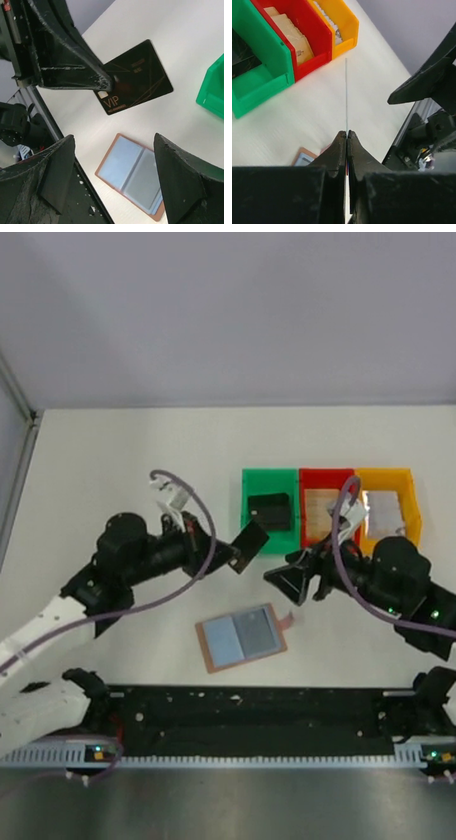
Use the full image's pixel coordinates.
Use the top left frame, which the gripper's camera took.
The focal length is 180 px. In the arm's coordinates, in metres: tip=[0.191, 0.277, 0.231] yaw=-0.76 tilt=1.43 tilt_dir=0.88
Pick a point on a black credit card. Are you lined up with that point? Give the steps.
Black credit card: pixel (143, 74)
Spot straight below the gripper: (171, 183)
Offset right in the picture ≈ 0.026 m, after correcting for the viewing angle (in raw pixels, the point is left of the landing spot)
Offset up in the picture ≈ 0.064 m
Picture right, in the arm's axes = (cos(yaw), sin(yaw)) = (cos(-0.76), sin(-0.76)) = (0.725, -0.689)
Picture up, in the arm's axes = (-sin(yaw), cos(yaw)) = (0.689, 0.725)
Move = offset right × picture right + offset up × picture up = 0.026 × (0.725, -0.689) + 0.064 × (0.689, 0.725) = (0.063, 0.028) m
New position = tip + move = (0.191, 0.277) + (0.063, 0.028) = (0.254, 0.305) m
Length of the move = √(0.063² + 0.028²) = 0.069 m
Lined up (within 0.02 m)? 0.069 ≥ 0.02, so no
